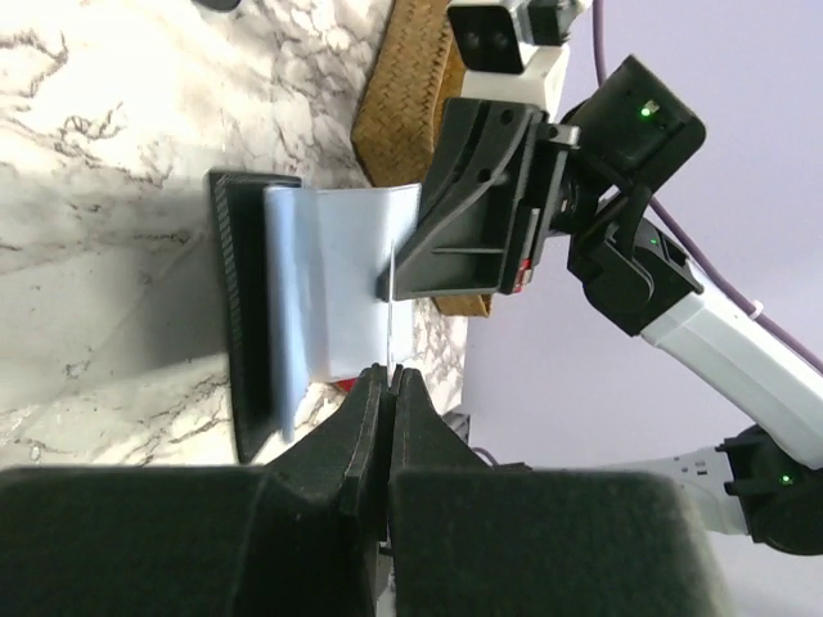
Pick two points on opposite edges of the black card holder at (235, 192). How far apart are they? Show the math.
Physical span: about 11.4 cm
Edge pixels: (254, 174), (254, 455)
Apparent span = 455 - 174 = 281 px
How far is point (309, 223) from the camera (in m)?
0.216
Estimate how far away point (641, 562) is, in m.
0.029
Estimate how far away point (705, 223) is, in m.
0.769
